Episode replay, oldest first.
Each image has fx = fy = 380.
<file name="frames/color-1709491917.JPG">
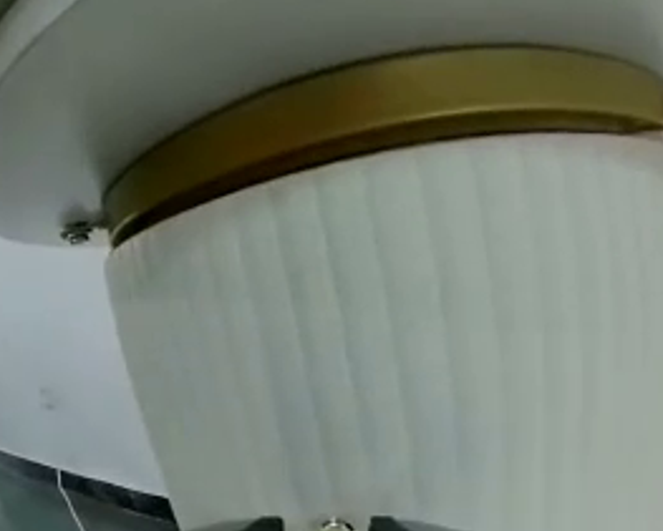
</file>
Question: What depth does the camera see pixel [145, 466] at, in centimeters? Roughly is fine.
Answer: 93

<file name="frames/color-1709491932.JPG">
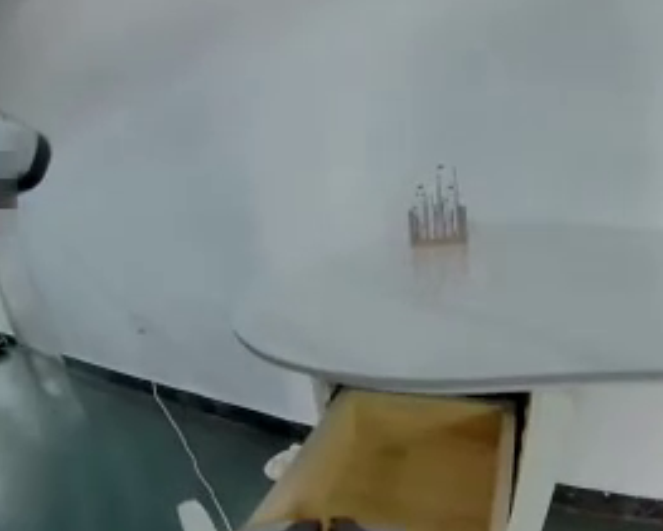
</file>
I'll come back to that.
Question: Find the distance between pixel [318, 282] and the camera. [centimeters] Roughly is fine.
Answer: 57

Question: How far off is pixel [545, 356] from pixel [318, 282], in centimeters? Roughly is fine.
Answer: 35

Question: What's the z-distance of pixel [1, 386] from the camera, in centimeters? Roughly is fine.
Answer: 216

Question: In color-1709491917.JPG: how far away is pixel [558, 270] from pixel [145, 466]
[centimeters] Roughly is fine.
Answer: 118

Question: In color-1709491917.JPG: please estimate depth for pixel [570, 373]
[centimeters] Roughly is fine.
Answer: 10

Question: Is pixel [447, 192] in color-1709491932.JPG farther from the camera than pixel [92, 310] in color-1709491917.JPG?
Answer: No.

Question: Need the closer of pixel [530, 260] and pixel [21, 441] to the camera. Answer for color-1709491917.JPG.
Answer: pixel [530, 260]

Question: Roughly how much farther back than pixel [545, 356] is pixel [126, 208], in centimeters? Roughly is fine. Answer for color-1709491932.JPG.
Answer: 108

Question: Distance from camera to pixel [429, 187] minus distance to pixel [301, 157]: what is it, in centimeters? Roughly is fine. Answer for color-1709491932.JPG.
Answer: -27

